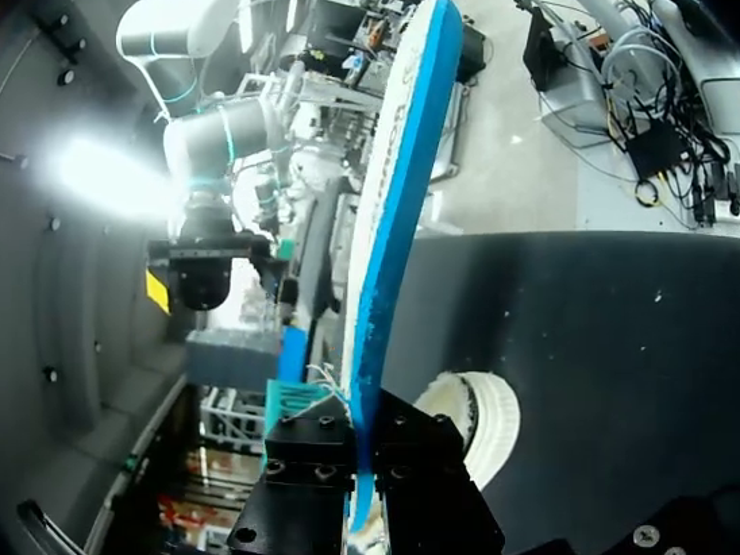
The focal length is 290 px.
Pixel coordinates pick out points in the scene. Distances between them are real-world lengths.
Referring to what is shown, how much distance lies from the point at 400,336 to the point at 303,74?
69.99 inches

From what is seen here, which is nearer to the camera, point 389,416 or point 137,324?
point 389,416

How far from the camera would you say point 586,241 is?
151mm

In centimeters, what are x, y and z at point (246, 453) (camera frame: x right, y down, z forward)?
(-194.1, 275.1, 357.6)

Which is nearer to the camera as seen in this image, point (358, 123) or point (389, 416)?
point (389, 416)

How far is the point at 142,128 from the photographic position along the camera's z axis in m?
2.185

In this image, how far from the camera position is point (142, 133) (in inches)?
87.51

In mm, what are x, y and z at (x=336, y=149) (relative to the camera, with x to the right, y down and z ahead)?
(-465, -1853, 3813)

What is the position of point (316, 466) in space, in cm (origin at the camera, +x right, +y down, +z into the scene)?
(-1.5, 5.4, 6.8)

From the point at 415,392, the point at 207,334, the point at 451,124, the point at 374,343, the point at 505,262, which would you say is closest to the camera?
the point at 374,343

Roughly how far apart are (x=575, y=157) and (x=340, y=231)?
1.048 m

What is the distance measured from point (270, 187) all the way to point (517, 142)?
4.130ft

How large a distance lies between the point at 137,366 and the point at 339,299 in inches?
168.35

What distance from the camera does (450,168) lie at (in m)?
1.643

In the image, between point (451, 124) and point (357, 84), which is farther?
point (357, 84)

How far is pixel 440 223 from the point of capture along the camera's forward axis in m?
1.533

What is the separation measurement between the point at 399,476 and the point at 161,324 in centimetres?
570.3

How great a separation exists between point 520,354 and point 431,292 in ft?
0.520

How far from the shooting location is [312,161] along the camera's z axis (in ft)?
14.386

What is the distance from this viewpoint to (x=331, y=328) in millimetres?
1429

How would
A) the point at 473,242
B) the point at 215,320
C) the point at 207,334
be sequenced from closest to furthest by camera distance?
the point at 473,242 < the point at 207,334 < the point at 215,320

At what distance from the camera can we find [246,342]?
6.011 feet

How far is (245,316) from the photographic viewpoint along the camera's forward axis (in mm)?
4904
